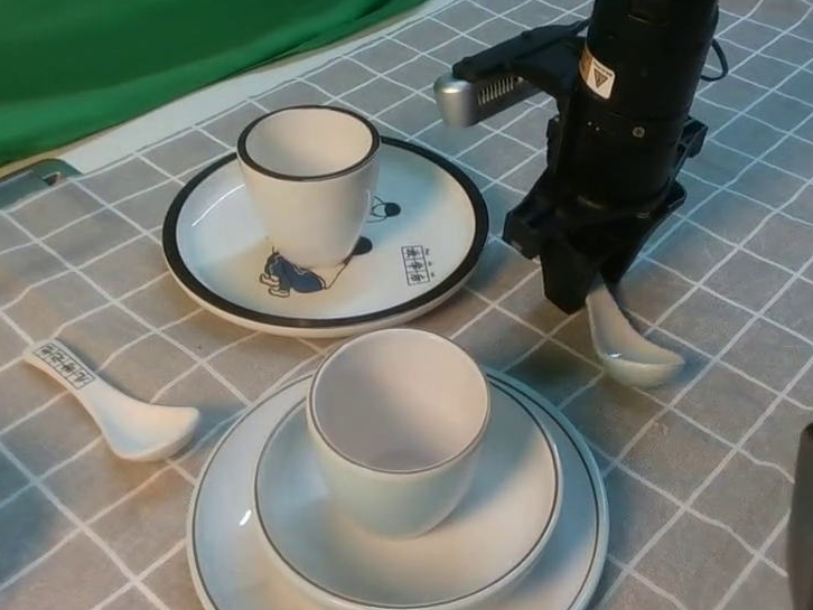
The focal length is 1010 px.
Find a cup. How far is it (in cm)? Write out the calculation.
Pixel: (395, 410)
Opposite edges: (367, 528), (418, 330)
Size in pixels = √((418 - 367)² + (528 - 330)²) = 204 px
Real size ≈ 8.3 cm
Depth = focal length · real size / size in pixels = 1010 · 8.3 / 204 = 41.1 cm
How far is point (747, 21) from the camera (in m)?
0.870
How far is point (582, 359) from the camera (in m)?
0.549
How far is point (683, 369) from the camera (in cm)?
54.5
